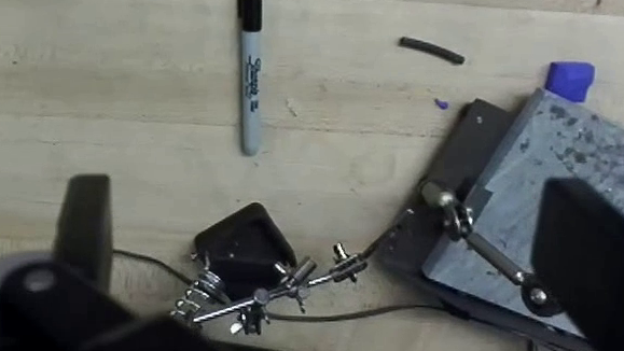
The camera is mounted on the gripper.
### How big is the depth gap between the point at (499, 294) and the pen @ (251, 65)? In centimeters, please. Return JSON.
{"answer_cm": 9.0}

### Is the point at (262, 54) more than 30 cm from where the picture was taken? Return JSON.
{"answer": true}

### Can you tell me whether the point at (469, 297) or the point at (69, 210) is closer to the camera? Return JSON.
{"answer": "point at (69, 210)"}

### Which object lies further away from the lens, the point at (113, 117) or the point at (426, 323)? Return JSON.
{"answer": "point at (426, 323)"}

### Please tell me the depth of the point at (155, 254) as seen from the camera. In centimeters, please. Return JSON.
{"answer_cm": 54.9}

